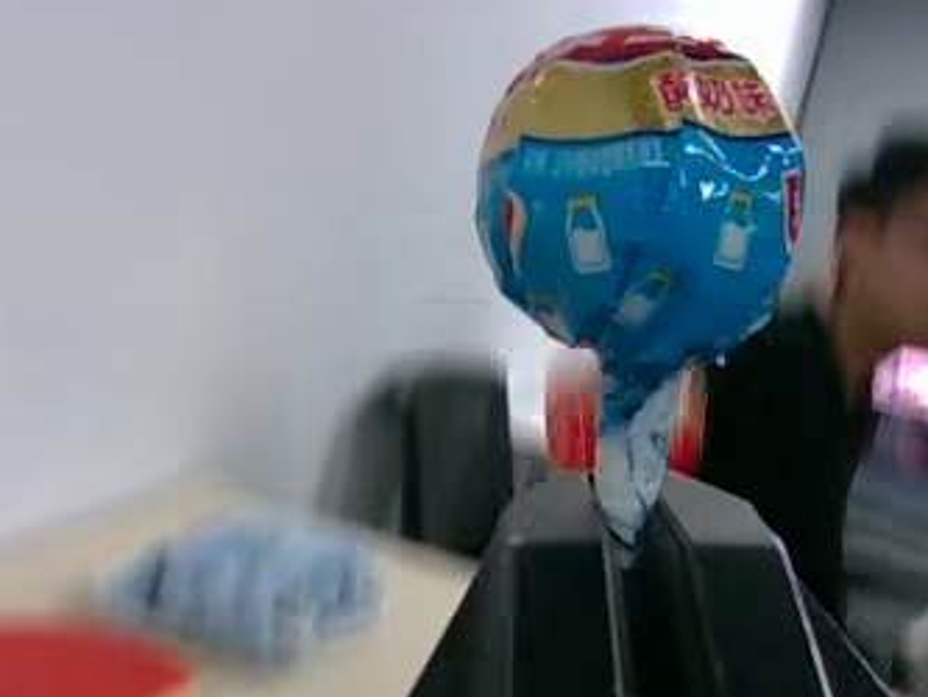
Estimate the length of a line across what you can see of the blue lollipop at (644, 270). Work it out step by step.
True span ≈ 2.4 cm
Opposite edges: (536, 321), (802, 198)
Span in pixels = √((802 - 536)² + (321 - 198)²) = 293 px
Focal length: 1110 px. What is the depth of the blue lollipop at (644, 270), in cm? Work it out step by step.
Distance from the camera = focal length × true span / span in pixels = 1110 × 2.4 / 293 = 9.1 cm
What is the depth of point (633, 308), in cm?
8.7
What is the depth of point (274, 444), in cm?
93.3
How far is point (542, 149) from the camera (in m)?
0.089
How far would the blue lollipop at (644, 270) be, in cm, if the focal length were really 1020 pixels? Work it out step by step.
Distance from the camera = focal length × true span / span in pixels = 1020 × 2.4 / 293 = 8.4 cm
